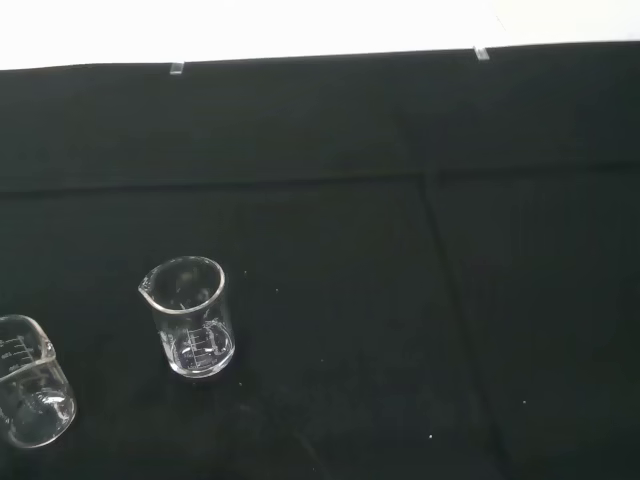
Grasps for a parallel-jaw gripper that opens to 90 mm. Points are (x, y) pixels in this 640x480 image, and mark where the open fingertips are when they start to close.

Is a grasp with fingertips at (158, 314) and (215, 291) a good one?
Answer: No

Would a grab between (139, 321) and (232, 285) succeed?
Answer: Yes

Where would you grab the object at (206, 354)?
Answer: [[134, 316], [236, 289]]

